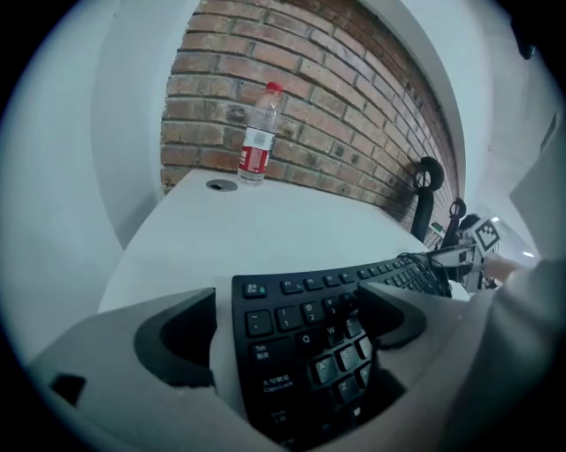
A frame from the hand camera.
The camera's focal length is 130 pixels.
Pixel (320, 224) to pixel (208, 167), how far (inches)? Around 12.4 in.
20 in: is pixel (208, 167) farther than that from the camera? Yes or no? no
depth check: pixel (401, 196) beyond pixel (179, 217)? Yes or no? yes
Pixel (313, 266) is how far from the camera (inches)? It's 6.4 in away.
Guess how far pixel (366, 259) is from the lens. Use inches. 8.2 in.
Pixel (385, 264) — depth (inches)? Roughly 5.5 in.
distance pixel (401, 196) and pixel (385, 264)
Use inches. 30.7 in
